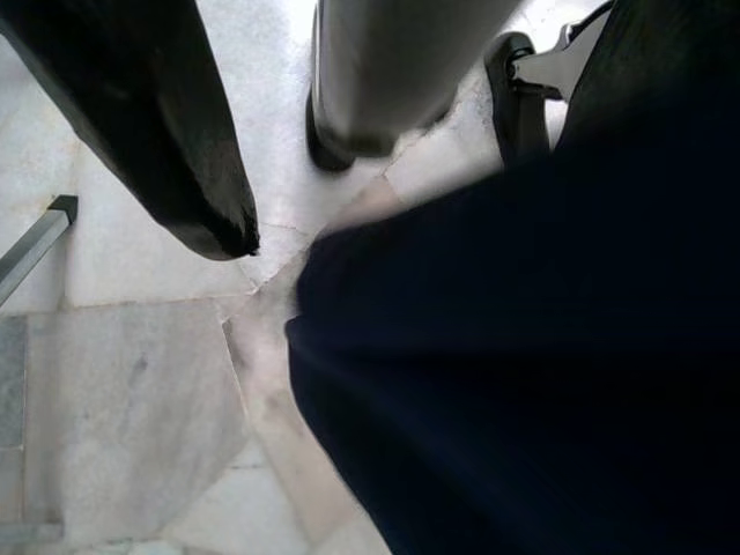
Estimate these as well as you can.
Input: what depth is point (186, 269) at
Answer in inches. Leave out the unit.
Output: 23.3
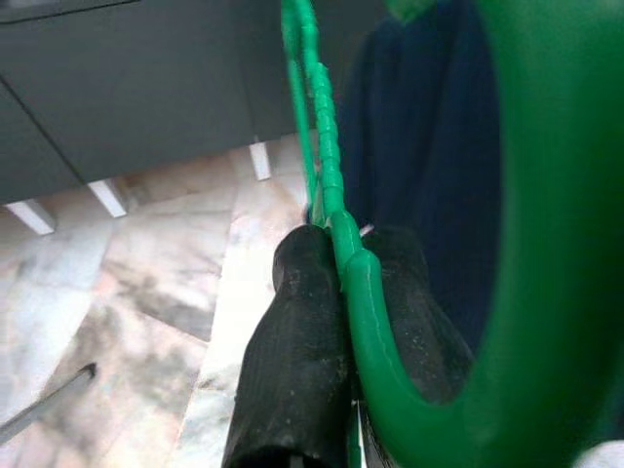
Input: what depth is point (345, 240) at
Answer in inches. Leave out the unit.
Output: 3.1
